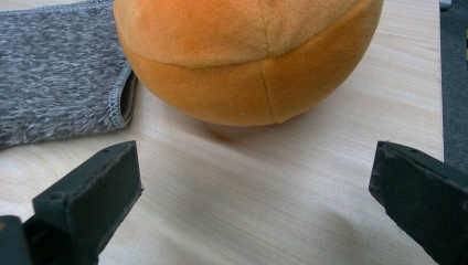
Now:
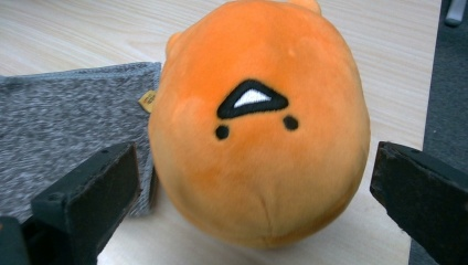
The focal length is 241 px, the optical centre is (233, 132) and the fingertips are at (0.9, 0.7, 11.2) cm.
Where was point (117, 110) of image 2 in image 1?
[88, 35]
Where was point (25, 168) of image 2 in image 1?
out of view
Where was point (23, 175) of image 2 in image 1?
out of view
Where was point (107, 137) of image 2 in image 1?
[75, 57]
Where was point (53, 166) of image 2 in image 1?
[9, 87]
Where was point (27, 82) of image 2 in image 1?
out of view
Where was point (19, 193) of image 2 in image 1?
out of view
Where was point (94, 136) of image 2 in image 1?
[59, 57]
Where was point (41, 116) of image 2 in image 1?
[0, 46]
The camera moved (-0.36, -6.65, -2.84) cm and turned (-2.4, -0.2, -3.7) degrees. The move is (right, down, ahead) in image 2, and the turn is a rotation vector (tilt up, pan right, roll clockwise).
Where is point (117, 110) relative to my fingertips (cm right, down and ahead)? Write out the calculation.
Same point in image 1: (88, 35)
Lens distortion: small
With the camera's turn undone = (88, 35) rotated by (2.4, 0.2, 3.7) degrees = (93, 14)
Parallax in y = 14 − 110 = -96 px
Pixels from centre = 14 − 132 = -118 px
Depth = (focal length × move down − pixels from centre × move ahead) / parallax = (241 × (-6.65) − (-118) × (-2.84)) / (-96) = (-1602.65 − 335.12) / (-96) = -1937.77 / (-96) = 20.2 cm
Right of the camera = (x − centre x) × depth / focal length = (117 − 233) × 20.2 / 241 = -9.7 cm
Down from the camera = (y − centre y) × depth / focal length = (110 − 132) × 20.2 / 241 = -1.8 cm
From the fingertips = (right, down, depth) − fingertips = (-9.7, -1.8, 20.2) − (0.9, 0.7, 11.2) = (-10.6, -2.5, 9.0) cm
Between the fingers? no
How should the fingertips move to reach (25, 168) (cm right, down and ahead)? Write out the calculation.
Same point in image 1: out of view, so can't triangulate
Depth ≈ 17.2 cm
Right of the camera ≈ -15.0 cm
Down from the camera ≈ 2.6 cm
From the fingertips = (right, down, depth) − fingertips = (-15.0, 2.6, 17.2) − (0.9, 0.7, 11.2) = (-15.9, 1.9, 6.0) cm
Between the fingers? no
